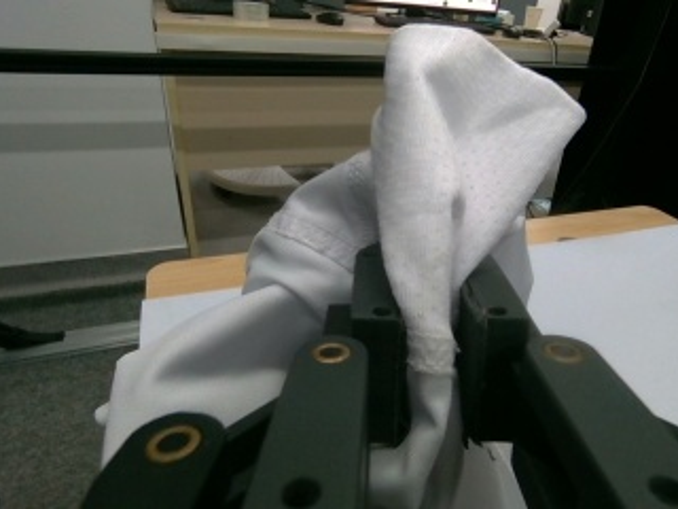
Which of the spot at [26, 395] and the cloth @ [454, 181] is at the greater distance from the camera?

The spot at [26, 395]

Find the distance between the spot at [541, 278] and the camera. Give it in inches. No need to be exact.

20 in

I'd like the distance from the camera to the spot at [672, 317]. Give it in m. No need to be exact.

0.47 m

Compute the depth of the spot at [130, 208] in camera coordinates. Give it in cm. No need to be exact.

142 cm

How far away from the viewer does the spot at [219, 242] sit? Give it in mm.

1760 mm

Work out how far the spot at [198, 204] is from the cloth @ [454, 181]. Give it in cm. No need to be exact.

203 cm

